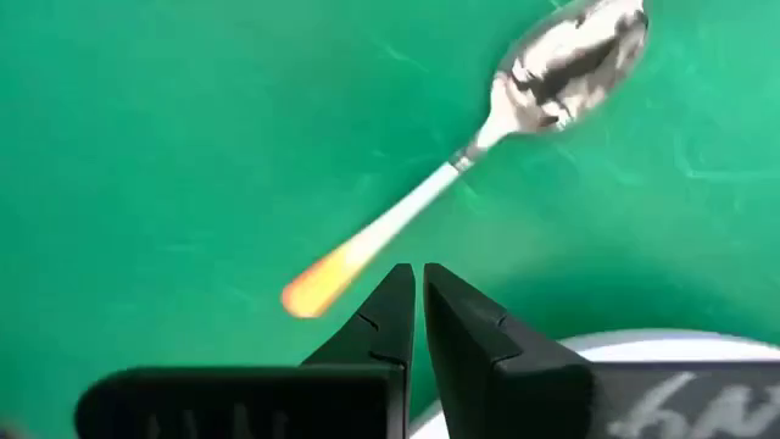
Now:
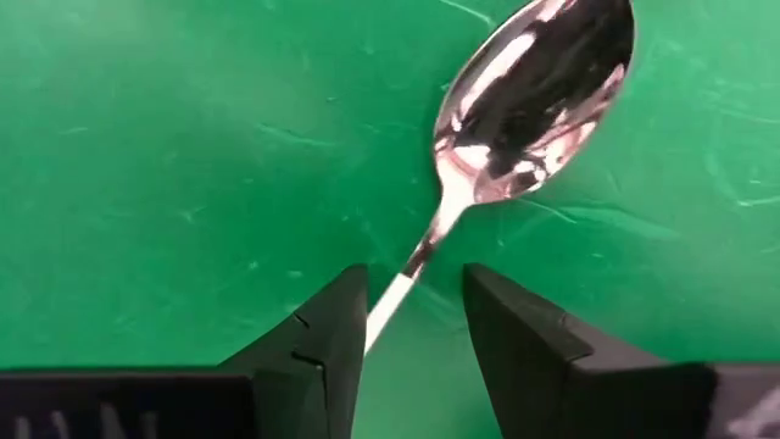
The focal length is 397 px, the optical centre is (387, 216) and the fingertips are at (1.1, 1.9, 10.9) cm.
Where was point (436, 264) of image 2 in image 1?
[475, 170]
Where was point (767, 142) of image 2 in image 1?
[718, 135]
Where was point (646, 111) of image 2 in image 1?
[645, 94]
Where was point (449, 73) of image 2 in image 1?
[516, 33]
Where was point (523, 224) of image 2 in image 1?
[541, 155]
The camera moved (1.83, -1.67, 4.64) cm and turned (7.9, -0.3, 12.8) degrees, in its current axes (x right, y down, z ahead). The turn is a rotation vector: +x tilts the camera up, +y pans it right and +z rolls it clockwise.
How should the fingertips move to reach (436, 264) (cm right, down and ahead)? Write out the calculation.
Match in image 1: (475, 170)
Lens distortion: small
Without the rotation = (475, 170) rotated by (-7.9, 0.3, -12.8) degrees = (470, 206)
Shift in y = 206 - 264 = -58 px
Pixels from centre = 206 - 216 = -10 px
Depth = (focal length * move down - pixels from centre * move ahead) / shift = (397 * (-1.67) - (-10) * 4.64) / (-58) = (-662.99 - (-46.4)) / (-58) = -616.59 / (-58) = 10.6 cm
Right of the camera = (x - centre x) * depth / focal length = (436 - 387) * 10.6 / 397 = 1.3 cm
Down from the camera = (y - centre y) * depth / focal length = (264 - 216) * 10.6 / 397 = 1.3 cm
From the fingertips = (right, down, depth) - fingertips = (1.3, 1.3, 10.6) - (1.1, 1.9, 10.9) = (0.2, -0.6, -0.3) cm
Would closing now pinch that exact spot? yes
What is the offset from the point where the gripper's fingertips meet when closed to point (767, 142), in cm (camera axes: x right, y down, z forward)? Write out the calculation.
Match in image 1: (718, 135)
Lens distortion: small
Without the rotation = (718, 135) rotated by (-7.9, 0.3, -12.8) degrees = (692, 121)
Shift in x = 692 - 767 = -75 px
Pixels from centre = 692 - 387 = 305 px
Depth = (focal length * move right - pixels from centre * move ahead) / shift = (397 * 1.83 - 305 * 4.64) / (-75) = (726.51 - 1415.2) / (-75) = -688.69 / (-75) = 9.2 cm
Right of the camera: about 9.0 cm
Down from the camera: about -1.8 cm
From the fingertips = (right, down, depth) - fingertips = (9.0, -1.8, 9.2) - (1.1, 1.9, 10.9) = (7.9, -3.7, -1.7) cm
Would closing now pinch that exact spot? no
